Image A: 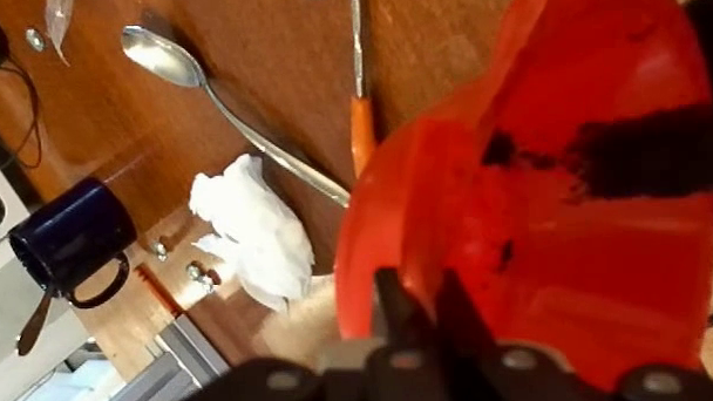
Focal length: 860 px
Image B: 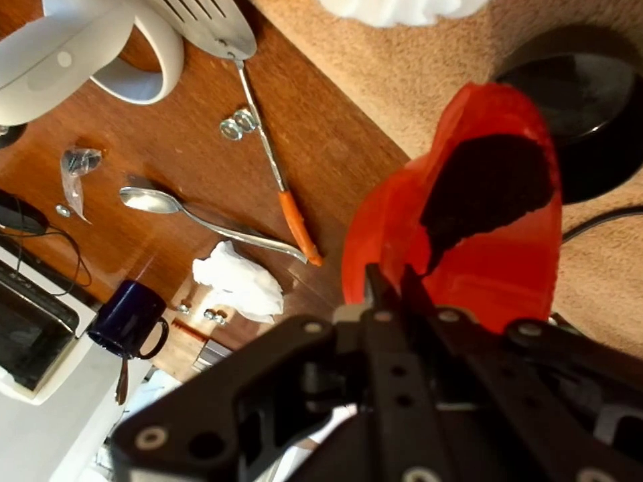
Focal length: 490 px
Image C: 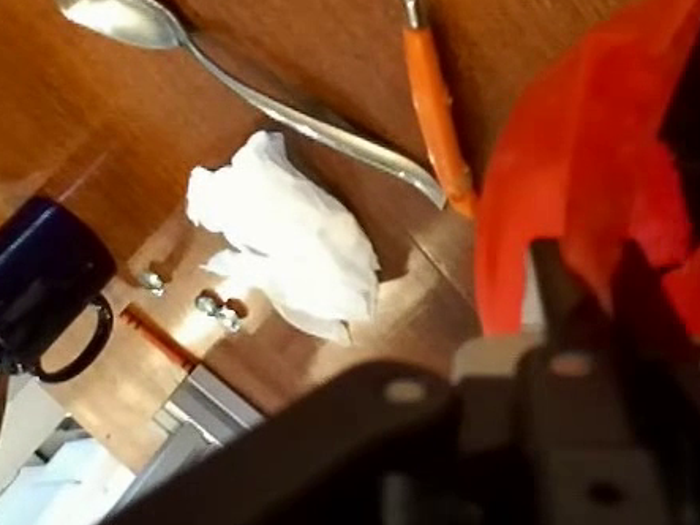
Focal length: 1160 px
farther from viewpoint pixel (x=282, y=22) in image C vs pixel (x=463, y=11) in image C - Pixel (x=282, y=22) in image C.
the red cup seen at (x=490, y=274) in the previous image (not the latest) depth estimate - 218 mm.
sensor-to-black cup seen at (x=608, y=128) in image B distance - 256 mm.
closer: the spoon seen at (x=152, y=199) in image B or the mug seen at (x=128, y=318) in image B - The spoon.
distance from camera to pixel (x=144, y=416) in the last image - 1051 mm.
